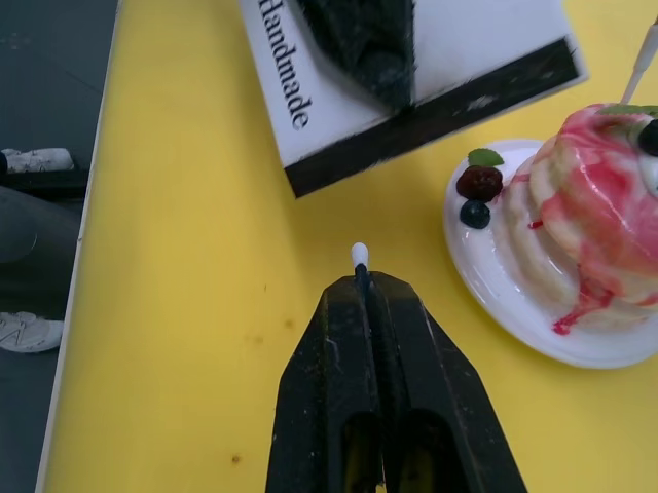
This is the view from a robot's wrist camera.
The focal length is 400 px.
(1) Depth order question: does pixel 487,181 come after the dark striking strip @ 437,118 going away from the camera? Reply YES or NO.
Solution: YES
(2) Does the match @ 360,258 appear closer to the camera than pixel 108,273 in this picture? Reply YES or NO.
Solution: YES
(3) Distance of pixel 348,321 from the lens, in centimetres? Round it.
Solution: 7cm
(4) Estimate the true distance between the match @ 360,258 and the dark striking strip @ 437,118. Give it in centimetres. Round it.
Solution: 4cm
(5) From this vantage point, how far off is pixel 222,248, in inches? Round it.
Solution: 7in
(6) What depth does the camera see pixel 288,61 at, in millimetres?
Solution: 129mm
